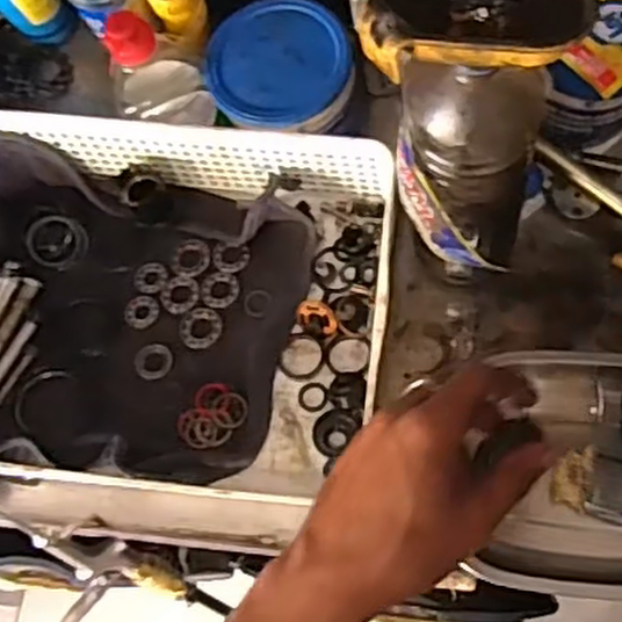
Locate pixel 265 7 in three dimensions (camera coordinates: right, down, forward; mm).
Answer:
(-32, -216, 602)

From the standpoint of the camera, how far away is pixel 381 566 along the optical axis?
0.387m

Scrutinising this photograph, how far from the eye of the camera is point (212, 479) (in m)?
0.581

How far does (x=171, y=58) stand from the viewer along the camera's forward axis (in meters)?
0.608

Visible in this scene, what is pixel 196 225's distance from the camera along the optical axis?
0.665m

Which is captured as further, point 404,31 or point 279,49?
point 279,49

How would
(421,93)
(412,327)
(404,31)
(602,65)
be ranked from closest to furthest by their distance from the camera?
(404,31), (421,93), (602,65), (412,327)

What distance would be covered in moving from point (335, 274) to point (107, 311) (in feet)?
0.558

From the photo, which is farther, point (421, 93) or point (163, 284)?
point (163, 284)

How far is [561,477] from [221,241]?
0.300 metres

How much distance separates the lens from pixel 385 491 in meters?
0.398

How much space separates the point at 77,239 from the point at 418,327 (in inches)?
10.36

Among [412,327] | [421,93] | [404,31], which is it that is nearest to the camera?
[404,31]

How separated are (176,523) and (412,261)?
0.245m

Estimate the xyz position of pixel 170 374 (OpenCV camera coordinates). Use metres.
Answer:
(-0.097, 0.043, 0.626)

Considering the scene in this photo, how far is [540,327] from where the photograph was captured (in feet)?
1.996

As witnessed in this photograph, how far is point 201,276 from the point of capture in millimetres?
643

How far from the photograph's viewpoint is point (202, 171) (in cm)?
64.8

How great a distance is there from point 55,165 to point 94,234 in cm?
5.9

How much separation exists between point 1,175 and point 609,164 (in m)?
0.458

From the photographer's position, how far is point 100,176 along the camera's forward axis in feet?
2.157

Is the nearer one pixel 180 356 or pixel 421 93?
pixel 421 93

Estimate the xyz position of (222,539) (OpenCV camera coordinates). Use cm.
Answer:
(-5.6, 14.9, 58.6)
